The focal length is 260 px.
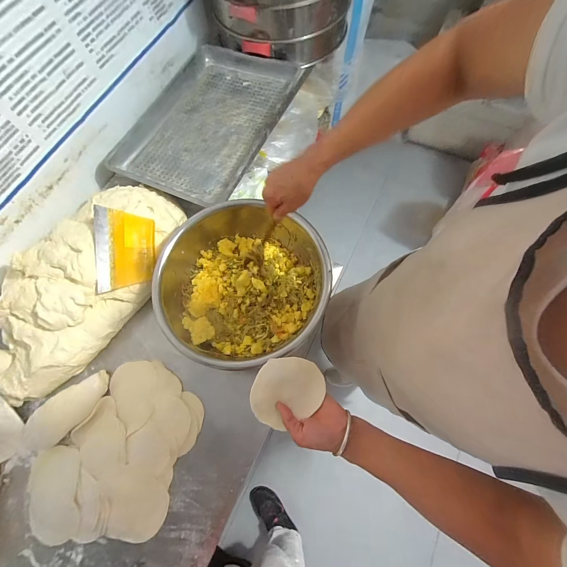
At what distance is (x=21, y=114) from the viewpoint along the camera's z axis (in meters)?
0.602

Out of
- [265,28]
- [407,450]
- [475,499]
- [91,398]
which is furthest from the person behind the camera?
[265,28]

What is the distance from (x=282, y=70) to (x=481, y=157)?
1.193m

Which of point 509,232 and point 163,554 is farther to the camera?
point 163,554

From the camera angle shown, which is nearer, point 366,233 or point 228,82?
point 228,82

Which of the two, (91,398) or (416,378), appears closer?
(416,378)

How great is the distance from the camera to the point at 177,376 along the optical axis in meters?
0.633

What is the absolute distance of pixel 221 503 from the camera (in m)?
0.533

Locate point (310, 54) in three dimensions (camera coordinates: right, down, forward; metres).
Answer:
(0.096, -0.812, 0.908)

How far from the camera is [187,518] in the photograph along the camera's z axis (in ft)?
1.721

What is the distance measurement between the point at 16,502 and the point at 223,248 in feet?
2.377

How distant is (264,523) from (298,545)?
0.527ft

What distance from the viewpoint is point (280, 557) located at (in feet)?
2.646

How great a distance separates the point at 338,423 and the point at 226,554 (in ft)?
3.871

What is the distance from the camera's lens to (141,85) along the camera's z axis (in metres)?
0.828

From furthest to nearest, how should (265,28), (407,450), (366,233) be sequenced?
(366,233)
(265,28)
(407,450)

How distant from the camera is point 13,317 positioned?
584 millimetres

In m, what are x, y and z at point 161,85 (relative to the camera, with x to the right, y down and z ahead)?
(-0.415, -0.674, 0.873)

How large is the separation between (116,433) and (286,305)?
46.7 cm

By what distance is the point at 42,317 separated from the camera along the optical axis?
1.834ft

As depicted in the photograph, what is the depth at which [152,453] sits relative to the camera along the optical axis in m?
0.544

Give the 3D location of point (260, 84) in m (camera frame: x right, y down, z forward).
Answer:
(-0.079, -0.696, 0.899)

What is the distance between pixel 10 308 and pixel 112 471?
431mm
